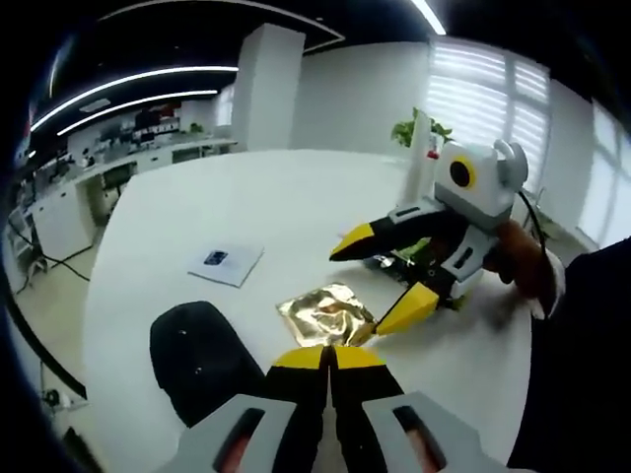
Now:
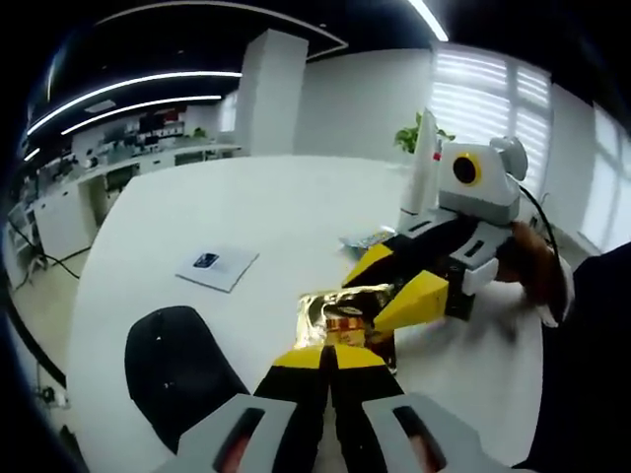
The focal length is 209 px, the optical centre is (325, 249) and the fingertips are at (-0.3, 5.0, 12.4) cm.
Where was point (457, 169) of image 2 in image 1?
[453, 172]
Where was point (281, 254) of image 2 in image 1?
[285, 250]
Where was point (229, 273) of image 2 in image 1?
[238, 269]
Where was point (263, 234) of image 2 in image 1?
[267, 230]
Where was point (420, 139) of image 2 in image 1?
[416, 135]
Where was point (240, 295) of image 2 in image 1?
[250, 289]
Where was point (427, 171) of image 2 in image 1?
[422, 166]
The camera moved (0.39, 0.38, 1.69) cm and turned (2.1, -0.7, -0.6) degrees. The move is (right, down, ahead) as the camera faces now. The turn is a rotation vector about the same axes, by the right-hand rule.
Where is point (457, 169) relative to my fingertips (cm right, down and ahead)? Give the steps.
Match in image 1: (453, 172)
Lens distortion: too large to triangulate
Depth by eye ~ 14.4 cm
Right of the camera ~ 11.4 cm
Down from the camera ~ -6.8 cm
From the fingertips = (right, down, depth) - fingertips = (11.4, -6.8, 14.4) - (-0.3, 5.0, 12.4) = (11.7, -11.8, 2.0) cm
Between the fingers? no
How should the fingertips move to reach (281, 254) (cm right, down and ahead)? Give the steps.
Match in image 1: (285, 250)
Lens distortion: small
Without the rotation = (285, 250) rotated by (-2.1, 0.7, 0.6) degrees = (288, 257)
Parallax in x = 288 - 281 = 7 px, too small to triangulate
Depth by eye ~ 20.6 cm
Right of the camera = (x - centre x) * depth / focal length = (281 - 325) * 20.6 / 209 = -4.3 cm
Down from the camera = (y - centre y) * depth / focal length = (254 - 249) * 20.6 / 209 = 0.5 cm
From the fingertips = (right, down, depth) - fingertips = (-4.3, 0.5, 20.6) - (-0.3, 5.0, 12.4) = (-4.0, -4.5, 8.2) cm
Between the fingers? no
